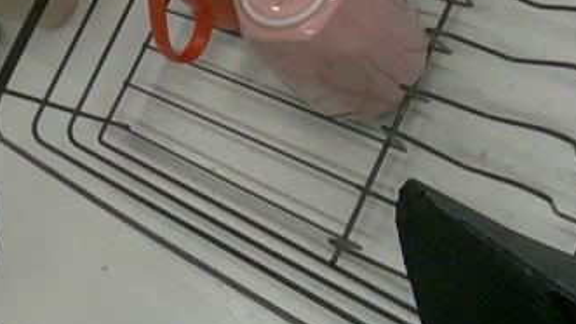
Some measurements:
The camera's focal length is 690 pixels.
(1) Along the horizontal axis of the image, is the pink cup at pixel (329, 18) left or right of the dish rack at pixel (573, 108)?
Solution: Left
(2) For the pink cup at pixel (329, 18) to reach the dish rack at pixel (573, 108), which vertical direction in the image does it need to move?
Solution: Down
